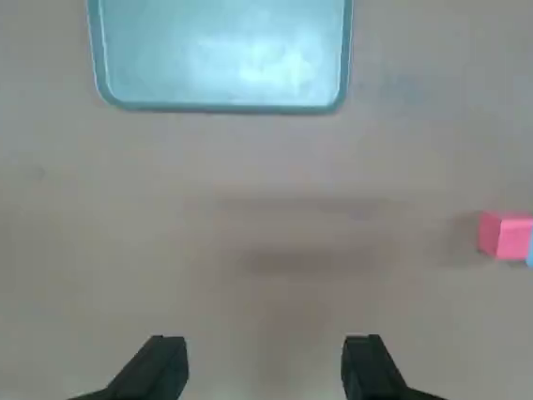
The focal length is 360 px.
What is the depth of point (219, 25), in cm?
49.0
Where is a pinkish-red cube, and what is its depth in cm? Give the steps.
Location: (504, 230)
Edges: (509, 259), (510, 212)
Size in pixels = √((510 - 509)² + (259 - 212)²) = 47 px
Real size ≈ 7.0 cm
Depth = focal length × real size / size in pixels = 360 × 7.0 / 47 = 53.6 cm
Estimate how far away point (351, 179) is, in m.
0.55
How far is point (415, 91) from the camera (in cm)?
51.4
